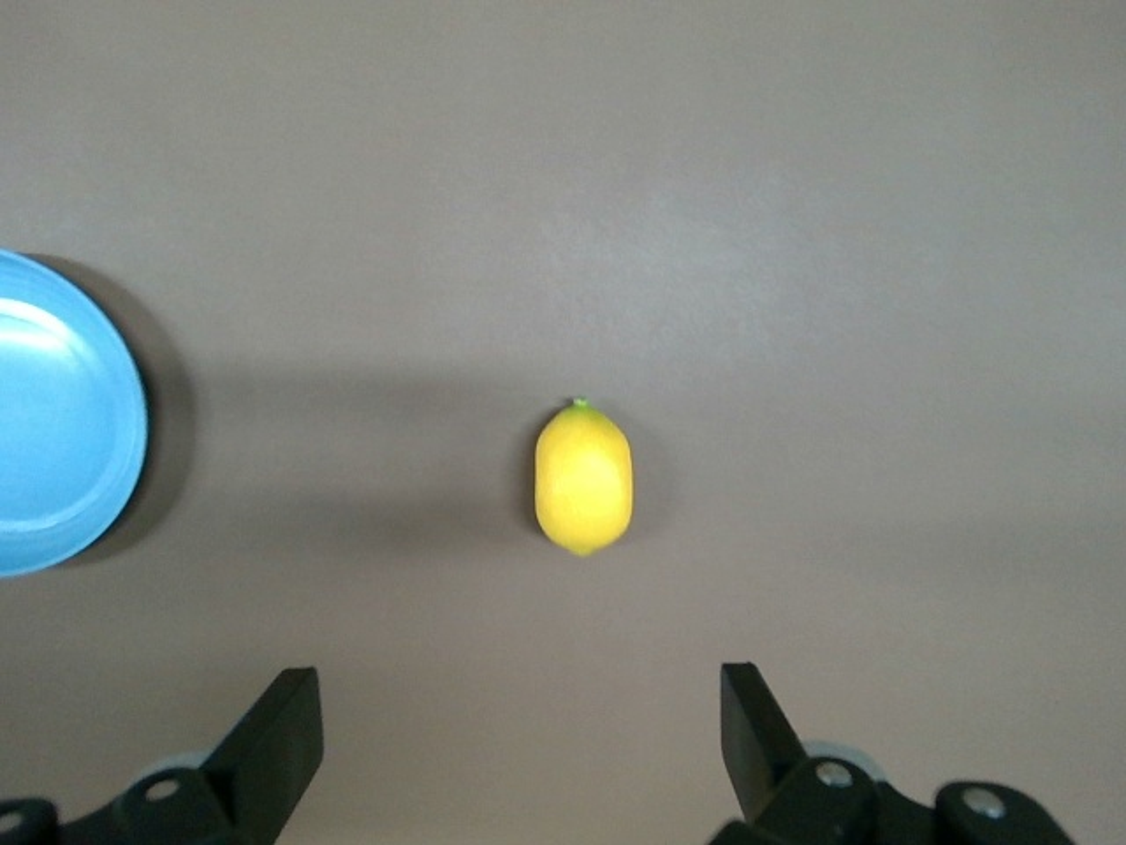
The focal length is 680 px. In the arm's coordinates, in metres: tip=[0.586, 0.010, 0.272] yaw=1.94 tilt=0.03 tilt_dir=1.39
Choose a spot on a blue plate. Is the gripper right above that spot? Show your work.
Blue plate: at (73, 395)
Spot straight below the gripper: (535, 476)
Error right in the picture: about -0.282 m
Error up in the picture: about 0.049 m
Picture right, in the arm's axes = (cos(yaw), sin(yaw)) = (cos(1.94), sin(1.94)) = (-0.361, 0.933)
Picture up, in the arm's axes = (-sin(yaw), cos(yaw)) = (-0.933, -0.361)
Move = error right * picture right + error up * picture up = -0.282 * (-0.361, 0.933) + 0.049 * (-0.933, -0.361) = (0.056, -0.281) m
Goal = tip + move = (0.586, 0.010) + (0.056, -0.281) = (0.642, -0.271) m
Distance to move = sqrt(0.056^2 + (-0.281)^2) = 0.287 m
Lined up (within 0.02 m)? 0.287 >= 0.02, so no
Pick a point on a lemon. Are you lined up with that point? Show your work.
Lemon: at (584, 467)
Spot straight below the gripper: (535, 476)
Error right in the picture: about 0.028 m
Error up in the picture: about 0.008 m
Picture right, in the arm's axes = (cos(yaw), sin(yaw)) = (cos(1.94), sin(1.94)) = (-0.361, 0.933)
Picture up, in the arm's axes = (-sin(yaw), cos(yaw)) = (-0.933, -0.361)
Move = error right * picture right + error up * picture up = 0.028 * (-0.361, 0.933) + 0.008 * (-0.933, -0.361) = (-0.018, 0.023) m
Goal = tip + move = (0.586, 0.010) + (-0.018, 0.023) = (0.568, 0.033) m
Distance to move = sqrt((-0.018)^2 + 0.023^2) = 0.029 m
Lined up (within 0.02 m)? 0.029 >= 0.02, so no
